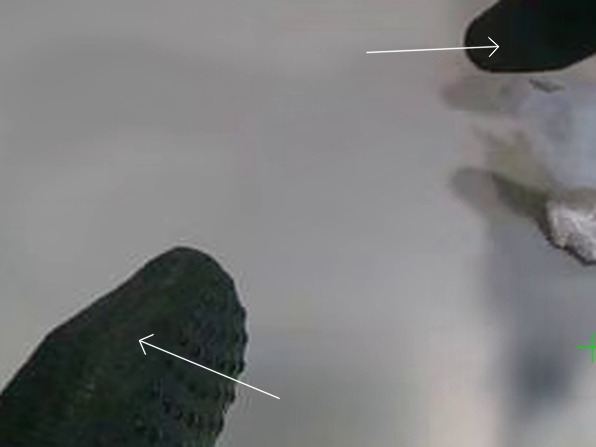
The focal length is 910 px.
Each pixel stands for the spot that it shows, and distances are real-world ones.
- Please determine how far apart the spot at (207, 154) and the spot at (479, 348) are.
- 11.5cm
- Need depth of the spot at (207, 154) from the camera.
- 30.0cm
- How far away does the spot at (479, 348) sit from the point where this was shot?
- 23.2cm
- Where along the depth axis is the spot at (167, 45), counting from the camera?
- 34.7cm
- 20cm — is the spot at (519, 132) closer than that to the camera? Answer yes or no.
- No
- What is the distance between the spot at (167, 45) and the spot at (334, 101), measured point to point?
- 7.4cm
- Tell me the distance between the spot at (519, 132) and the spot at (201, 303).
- 21.7cm
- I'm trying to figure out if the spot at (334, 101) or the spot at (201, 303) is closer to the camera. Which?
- The spot at (201, 303)
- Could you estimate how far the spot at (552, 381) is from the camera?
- 22.2cm
